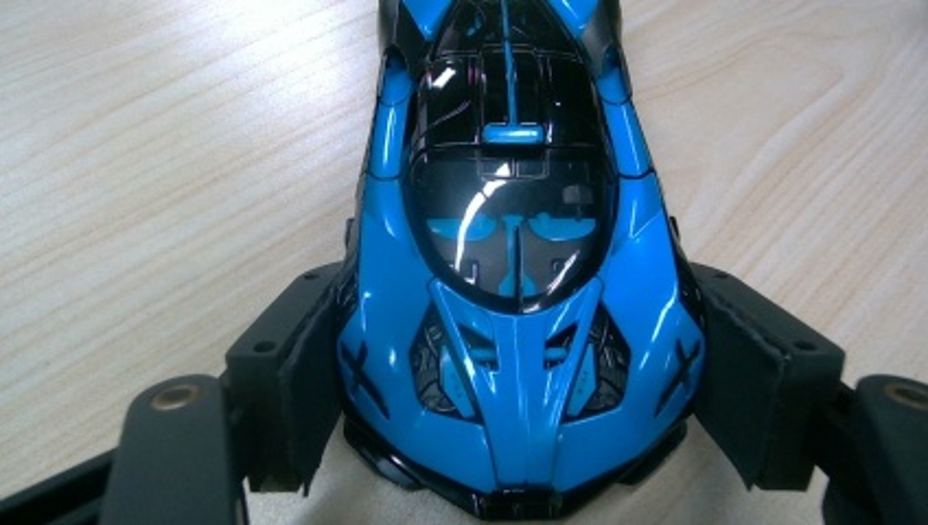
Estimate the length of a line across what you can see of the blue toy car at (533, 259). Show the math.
True size ≈ 5.8 cm
Opposite edges: (346, 259), (683, 259)
Size in the image = 683 − 346 = 337 px
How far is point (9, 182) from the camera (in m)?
0.131
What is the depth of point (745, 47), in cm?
16.3
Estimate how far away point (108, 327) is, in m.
0.109
